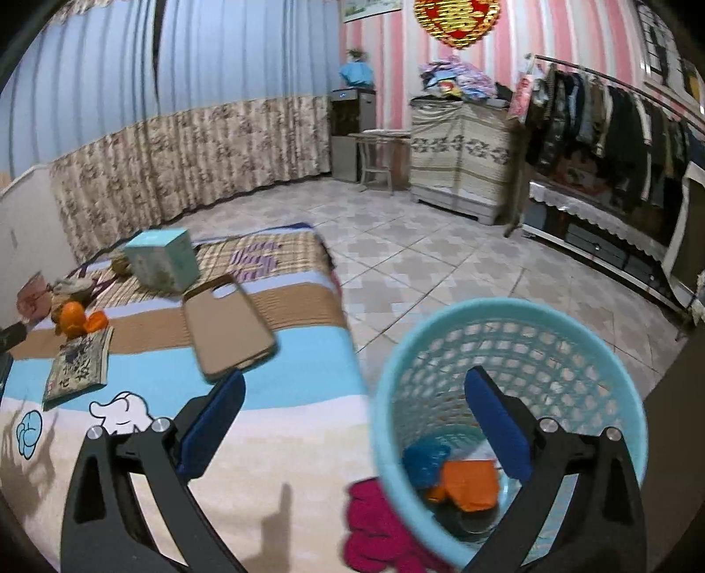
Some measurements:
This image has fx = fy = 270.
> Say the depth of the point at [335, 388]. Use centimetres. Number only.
19.6
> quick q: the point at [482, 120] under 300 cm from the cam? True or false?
True
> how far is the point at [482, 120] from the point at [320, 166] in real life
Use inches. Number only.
73.4
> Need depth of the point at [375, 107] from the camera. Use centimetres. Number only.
234.3
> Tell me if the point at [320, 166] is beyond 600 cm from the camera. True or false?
False
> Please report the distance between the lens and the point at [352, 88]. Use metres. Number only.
2.134
